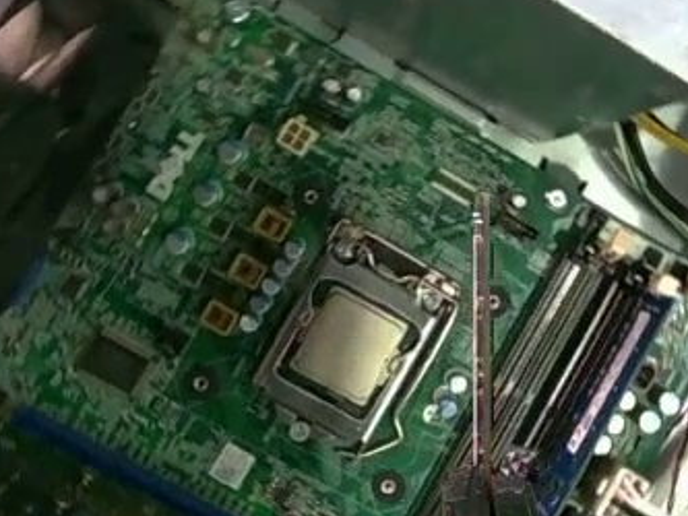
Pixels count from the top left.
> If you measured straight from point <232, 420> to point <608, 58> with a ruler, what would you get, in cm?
Best guess: 19.1 centimetres.
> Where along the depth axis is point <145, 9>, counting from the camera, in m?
Approximately 0.259 metres.
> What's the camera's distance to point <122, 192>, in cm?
I'd say 29.3 centimetres.
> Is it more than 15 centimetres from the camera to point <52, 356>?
yes
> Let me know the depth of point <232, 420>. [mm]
That's 298 millimetres.
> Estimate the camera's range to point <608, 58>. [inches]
Close to 6.4 inches.
